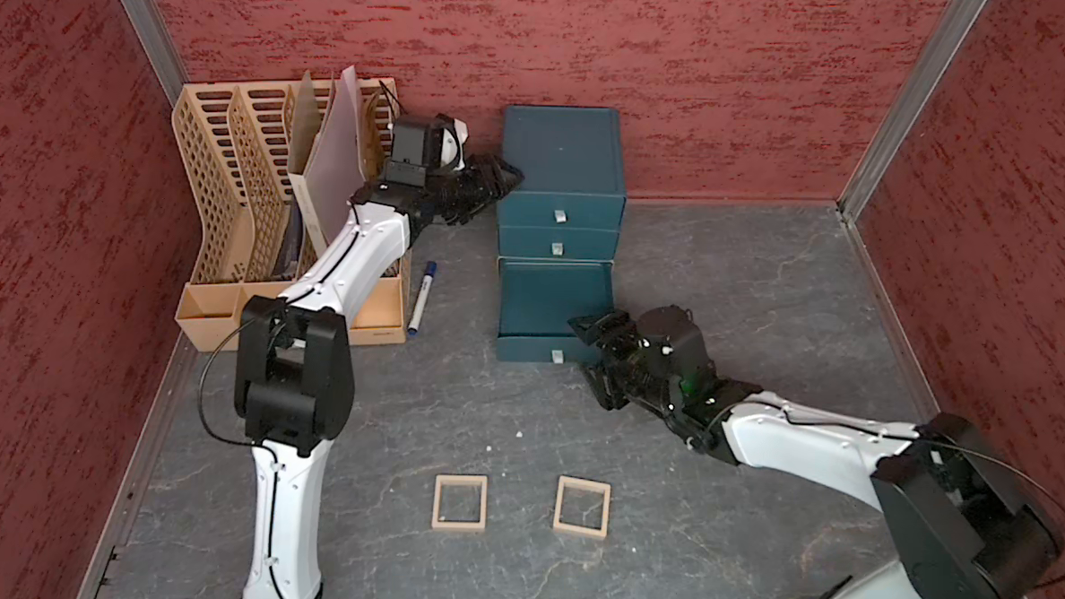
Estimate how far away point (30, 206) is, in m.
0.75
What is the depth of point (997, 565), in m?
0.45
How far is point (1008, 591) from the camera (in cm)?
44.3
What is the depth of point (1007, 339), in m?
0.89
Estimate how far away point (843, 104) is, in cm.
110.3
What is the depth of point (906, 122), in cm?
110.1
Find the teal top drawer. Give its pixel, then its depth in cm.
(598, 211), 96.2 cm
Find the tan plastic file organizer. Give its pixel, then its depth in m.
(235, 137), 0.991 m
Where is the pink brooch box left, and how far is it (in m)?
(458, 501), 0.880 m
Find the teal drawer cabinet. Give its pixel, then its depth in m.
(567, 203), 0.963 m
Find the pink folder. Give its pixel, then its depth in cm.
(336, 169), 93.0 cm
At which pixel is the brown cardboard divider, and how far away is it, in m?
(302, 99), 0.995 m
